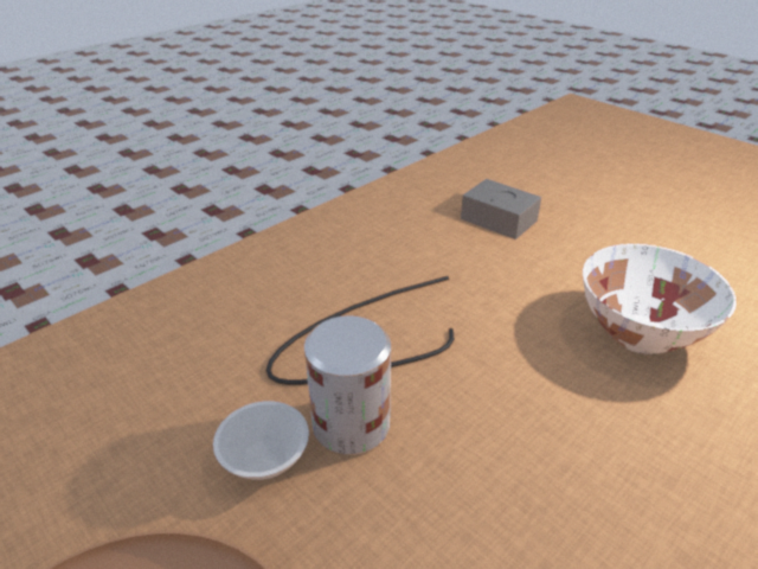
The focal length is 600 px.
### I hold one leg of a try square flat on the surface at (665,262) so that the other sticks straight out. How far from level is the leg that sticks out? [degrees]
19 degrees

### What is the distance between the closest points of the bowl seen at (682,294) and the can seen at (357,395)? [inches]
9.2 inches

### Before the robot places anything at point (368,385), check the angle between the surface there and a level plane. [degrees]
90 degrees

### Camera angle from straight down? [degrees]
53 degrees

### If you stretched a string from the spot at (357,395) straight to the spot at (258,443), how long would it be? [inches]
4.9 inches

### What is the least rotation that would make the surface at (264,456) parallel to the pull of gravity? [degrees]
90 degrees

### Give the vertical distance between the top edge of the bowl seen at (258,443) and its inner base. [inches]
1.1 inches

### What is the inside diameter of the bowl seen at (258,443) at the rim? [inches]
2.9 inches

